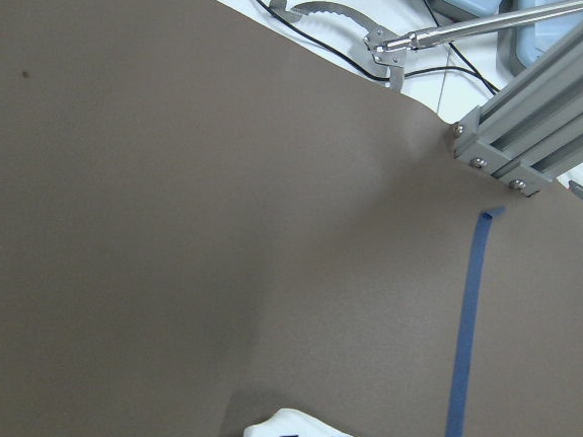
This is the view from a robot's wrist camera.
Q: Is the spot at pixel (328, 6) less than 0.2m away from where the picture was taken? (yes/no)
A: No
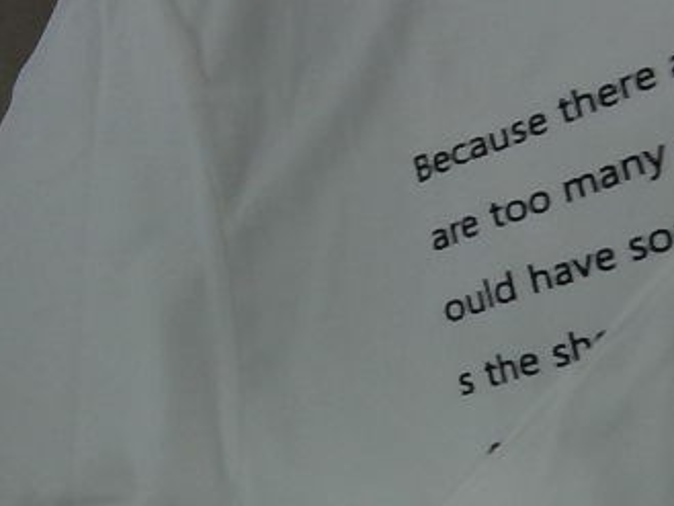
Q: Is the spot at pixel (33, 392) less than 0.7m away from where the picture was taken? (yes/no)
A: Yes
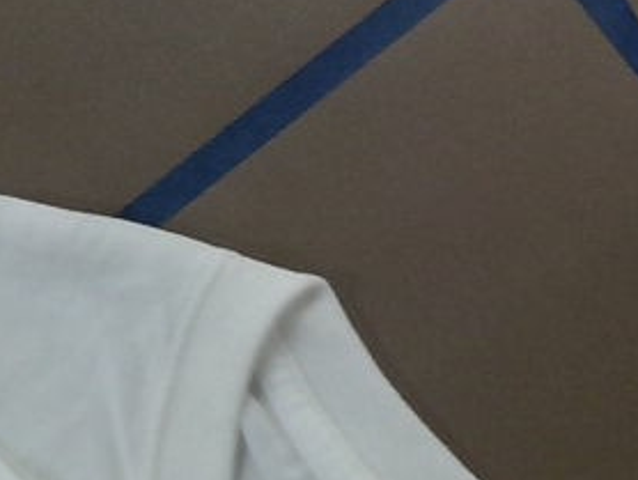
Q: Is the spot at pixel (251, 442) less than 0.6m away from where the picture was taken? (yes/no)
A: Yes
